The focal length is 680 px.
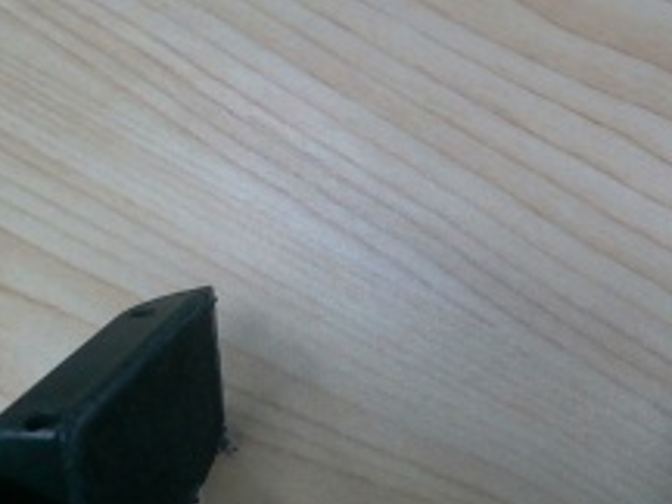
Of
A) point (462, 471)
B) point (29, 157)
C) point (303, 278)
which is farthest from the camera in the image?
point (29, 157)

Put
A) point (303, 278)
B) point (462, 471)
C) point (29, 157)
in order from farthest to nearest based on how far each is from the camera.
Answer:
1. point (29, 157)
2. point (303, 278)
3. point (462, 471)

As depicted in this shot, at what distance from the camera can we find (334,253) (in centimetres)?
11.7

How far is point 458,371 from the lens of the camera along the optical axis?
10.3 centimetres

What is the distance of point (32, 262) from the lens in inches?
4.88

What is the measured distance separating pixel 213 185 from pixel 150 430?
63mm

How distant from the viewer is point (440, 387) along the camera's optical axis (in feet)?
0.336

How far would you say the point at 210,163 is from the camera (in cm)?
13.1

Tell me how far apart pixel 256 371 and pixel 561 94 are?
0.257 feet

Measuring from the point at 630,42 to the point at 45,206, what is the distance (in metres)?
0.118

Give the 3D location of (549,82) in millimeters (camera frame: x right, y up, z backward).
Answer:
(42, 34, -132)

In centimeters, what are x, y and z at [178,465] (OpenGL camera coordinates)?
(-1.8, -2.5, -7.9)

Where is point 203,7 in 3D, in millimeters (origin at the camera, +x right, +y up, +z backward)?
(-28, 52, -154)

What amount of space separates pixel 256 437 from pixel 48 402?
0.043m

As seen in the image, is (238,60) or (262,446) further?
(238,60)

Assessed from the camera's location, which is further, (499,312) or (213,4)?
(213,4)

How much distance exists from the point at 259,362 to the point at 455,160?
0.051 metres

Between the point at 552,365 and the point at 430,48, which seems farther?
the point at 430,48

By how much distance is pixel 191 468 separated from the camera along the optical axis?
0.278 feet

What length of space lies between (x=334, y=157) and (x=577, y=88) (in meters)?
0.050

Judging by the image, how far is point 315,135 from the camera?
0.432 feet

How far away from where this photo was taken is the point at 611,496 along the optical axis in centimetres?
9.0

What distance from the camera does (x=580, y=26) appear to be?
0.139 meters
